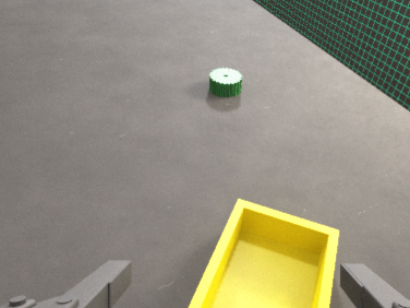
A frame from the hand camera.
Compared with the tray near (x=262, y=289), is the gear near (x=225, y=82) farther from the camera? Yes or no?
yes
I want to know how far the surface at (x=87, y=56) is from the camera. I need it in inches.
roughly 21.2 in
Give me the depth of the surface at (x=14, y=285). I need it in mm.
roughly 253 mm
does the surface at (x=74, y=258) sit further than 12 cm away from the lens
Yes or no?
yes
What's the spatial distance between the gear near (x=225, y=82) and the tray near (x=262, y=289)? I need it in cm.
roughly 28.3 cm
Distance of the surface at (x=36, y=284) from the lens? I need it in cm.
roughly 25.3 cm
